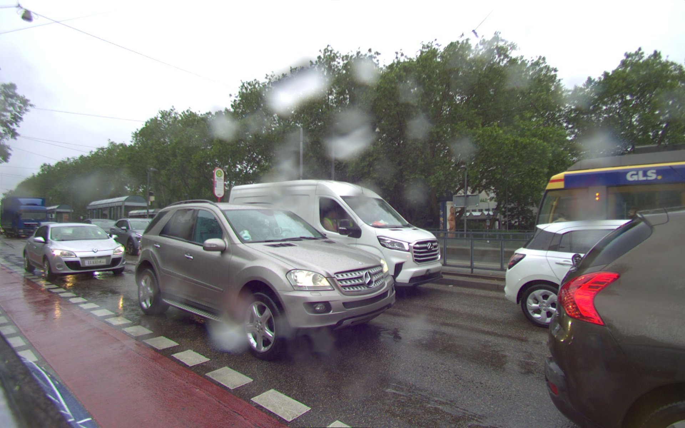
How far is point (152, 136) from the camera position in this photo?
6200 centimetres

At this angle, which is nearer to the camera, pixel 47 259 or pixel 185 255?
pixel 185 255

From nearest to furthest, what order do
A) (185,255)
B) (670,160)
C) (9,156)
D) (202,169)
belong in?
(185,255), (670,160), (9,156), (202,169)

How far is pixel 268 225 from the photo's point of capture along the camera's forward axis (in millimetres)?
5171

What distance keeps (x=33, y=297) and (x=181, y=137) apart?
50528mm

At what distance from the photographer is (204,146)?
61701mm

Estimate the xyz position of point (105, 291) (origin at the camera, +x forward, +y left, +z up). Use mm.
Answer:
(9337, 6086, -2015)

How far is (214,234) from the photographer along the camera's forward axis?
14.1ft

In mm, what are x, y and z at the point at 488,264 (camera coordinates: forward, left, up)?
(10124, -4294, -1436)

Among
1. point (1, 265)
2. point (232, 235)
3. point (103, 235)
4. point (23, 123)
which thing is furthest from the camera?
point (23, 123)

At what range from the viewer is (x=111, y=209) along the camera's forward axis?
26.1 meters

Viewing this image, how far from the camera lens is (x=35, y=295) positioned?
7239 millimetres

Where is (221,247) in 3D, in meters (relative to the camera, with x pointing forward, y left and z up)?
(4.27, 1.40, -0.40)

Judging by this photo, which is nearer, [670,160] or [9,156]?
[670,160]

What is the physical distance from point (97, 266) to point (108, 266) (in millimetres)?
267

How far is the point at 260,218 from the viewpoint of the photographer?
514cm

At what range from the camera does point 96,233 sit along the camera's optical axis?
37.3ft

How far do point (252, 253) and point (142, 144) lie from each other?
74.2 m

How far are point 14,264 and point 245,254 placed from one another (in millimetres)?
14321

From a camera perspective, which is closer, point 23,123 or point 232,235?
point 232,235

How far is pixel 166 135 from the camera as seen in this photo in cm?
6351

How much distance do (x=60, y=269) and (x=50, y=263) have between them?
26cm

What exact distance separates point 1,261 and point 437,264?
54.6 feet
